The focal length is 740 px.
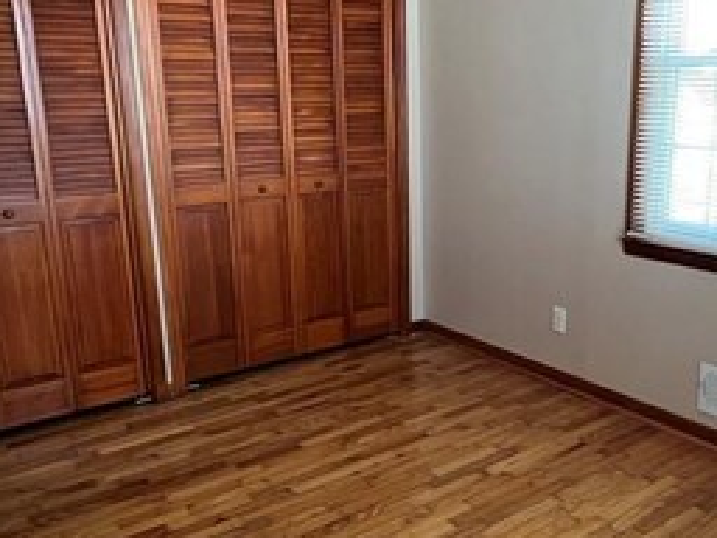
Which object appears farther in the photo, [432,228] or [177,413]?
[432,228]

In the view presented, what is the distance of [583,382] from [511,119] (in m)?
1.31

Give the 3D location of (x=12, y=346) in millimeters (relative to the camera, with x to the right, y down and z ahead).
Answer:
(-1420, 332, 3288)

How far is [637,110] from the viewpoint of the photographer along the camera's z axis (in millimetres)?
2914

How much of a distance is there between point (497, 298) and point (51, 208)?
212 cm

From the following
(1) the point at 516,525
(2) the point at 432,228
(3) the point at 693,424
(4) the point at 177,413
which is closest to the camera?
(1) the point at 516,525

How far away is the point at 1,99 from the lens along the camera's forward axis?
10.2ft

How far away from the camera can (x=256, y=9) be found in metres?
3.59

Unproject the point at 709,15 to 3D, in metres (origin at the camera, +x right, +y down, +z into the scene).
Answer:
(1.28, -0.91, 2.59)

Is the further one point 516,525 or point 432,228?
point 432,228

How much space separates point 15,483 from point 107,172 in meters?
1.31

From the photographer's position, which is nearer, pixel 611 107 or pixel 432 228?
pixel 611 107

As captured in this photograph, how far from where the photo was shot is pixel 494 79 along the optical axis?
3.64m

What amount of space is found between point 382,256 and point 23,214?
71.3 inches

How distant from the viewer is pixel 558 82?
329 centimetres

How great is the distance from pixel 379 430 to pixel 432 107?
185 cm

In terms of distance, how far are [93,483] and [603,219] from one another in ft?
7.58

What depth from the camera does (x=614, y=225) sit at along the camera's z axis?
311 cm

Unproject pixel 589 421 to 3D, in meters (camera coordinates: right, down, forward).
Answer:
(1.02, 0.67, 3.13)

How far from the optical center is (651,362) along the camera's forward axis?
9.95ft

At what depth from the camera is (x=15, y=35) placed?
3.09m

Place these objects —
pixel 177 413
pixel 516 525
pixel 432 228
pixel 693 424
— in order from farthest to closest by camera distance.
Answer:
pixel 432 228 → pixel 177 413 → pixel 693 424 → pixel 516 525

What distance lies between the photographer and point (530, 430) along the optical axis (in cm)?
309
